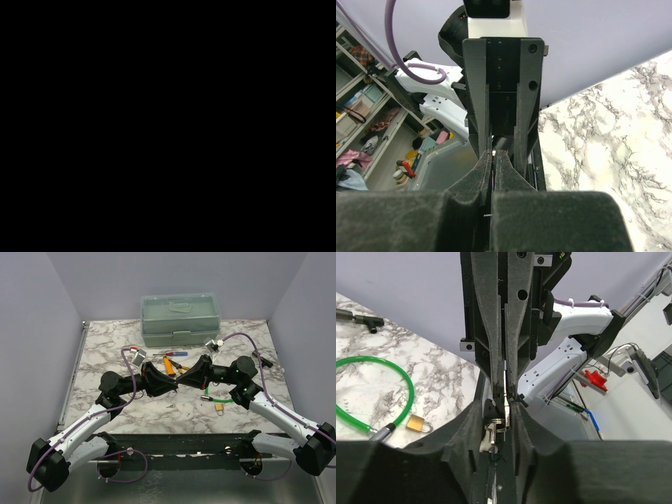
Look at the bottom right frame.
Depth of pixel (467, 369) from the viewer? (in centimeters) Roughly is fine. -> 76
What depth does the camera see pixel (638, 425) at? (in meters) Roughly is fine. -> 2.28
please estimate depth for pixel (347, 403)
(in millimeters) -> 420
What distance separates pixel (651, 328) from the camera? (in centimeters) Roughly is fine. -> 229
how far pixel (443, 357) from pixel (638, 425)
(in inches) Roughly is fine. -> 93
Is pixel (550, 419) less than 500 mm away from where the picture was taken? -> No.
